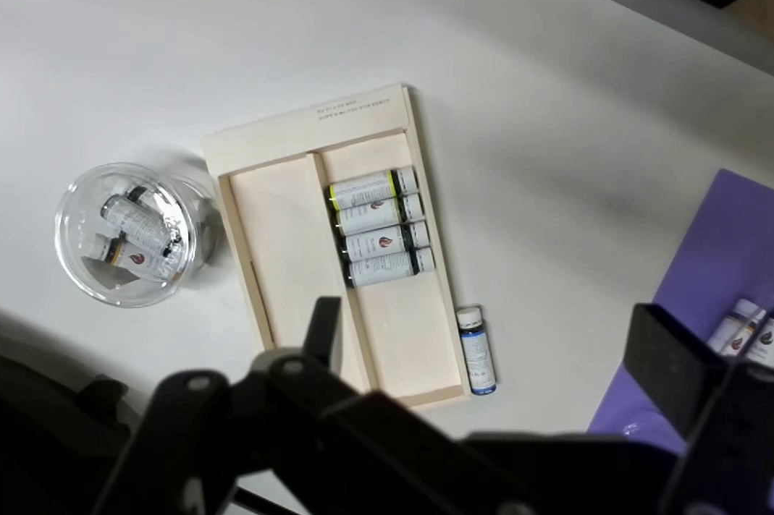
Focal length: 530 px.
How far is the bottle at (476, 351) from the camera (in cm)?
51.8
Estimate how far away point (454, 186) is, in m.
0.48
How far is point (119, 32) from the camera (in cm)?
47.3
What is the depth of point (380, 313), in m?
0.50
